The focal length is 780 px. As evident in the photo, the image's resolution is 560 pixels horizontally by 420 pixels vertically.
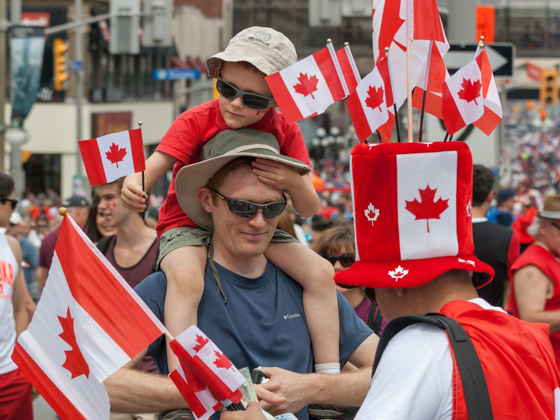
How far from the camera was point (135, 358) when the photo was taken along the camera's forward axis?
2.89 metres

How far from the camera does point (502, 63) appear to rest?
687 cm

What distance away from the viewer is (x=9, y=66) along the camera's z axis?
32850mm

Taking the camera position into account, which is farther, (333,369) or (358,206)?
(333,369)

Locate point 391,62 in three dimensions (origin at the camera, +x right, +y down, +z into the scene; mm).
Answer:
(363, -480, 2556)

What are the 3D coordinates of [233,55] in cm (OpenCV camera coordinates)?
(-17, -57, 290)

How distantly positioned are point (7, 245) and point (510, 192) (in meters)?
7.92

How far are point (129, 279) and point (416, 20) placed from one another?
3393mm

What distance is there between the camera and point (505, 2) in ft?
156

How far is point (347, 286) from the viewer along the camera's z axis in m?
2.45

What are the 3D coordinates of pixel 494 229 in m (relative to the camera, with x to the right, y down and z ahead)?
(1.67, 0.15, 6.13)

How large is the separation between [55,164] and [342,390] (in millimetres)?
34537

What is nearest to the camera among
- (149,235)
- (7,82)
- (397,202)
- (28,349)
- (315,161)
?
(397,202)

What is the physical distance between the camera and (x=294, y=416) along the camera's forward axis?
2.81 m

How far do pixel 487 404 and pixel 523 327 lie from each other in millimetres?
338

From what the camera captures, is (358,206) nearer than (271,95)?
Yes

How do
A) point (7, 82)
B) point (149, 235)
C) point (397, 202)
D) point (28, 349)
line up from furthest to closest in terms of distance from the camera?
point (7, 82)
point (149, 235)
point (28, 349)
point (397, 202)

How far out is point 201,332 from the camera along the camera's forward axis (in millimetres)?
2433

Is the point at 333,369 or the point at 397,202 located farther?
the point at 333,369

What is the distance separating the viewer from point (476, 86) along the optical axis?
2562 mm

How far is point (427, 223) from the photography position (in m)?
2.26

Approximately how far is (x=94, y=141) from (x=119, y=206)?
2.81 meters

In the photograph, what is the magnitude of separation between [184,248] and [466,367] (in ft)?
4.32
